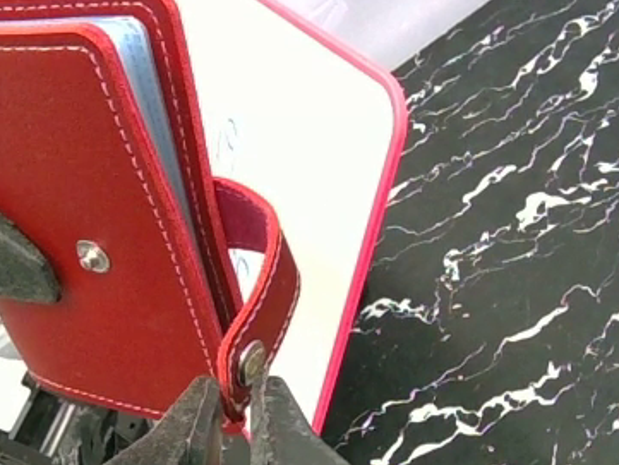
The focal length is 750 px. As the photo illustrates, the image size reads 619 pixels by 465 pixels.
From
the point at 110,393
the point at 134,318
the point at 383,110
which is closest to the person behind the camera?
the point at 134,318

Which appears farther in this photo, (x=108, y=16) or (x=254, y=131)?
(x=254, y=131)

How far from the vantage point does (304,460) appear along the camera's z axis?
0.093m

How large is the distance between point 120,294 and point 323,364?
0.294 meters

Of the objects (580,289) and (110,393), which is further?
(580,289)

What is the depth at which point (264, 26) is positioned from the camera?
0.480 meters

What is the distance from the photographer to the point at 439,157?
692mm

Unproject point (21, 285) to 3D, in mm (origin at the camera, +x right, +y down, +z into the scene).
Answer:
(-67, 12, 168)

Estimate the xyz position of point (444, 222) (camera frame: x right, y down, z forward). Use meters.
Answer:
(0.114, -0.007, 0.641)

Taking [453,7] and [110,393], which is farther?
[453,7]

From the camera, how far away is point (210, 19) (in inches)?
21.89

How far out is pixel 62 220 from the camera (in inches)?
6.16

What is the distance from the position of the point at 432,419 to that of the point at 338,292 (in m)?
0.163

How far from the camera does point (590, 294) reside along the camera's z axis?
1.777 feet

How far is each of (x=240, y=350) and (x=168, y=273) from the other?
2.6 centimetres

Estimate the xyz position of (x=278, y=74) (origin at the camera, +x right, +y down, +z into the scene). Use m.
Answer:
(-0.020, -0.096, 0.469)

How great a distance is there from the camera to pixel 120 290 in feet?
0.532

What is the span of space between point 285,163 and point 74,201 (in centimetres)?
32.0

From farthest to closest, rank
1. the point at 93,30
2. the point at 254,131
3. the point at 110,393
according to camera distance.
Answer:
the point at 254,131 → the point at 110,393 → the point at 93,30

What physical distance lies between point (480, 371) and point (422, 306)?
0.079 meters

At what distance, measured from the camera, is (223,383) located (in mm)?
166

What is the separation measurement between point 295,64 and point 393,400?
0.842 feet

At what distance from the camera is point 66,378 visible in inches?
7.62
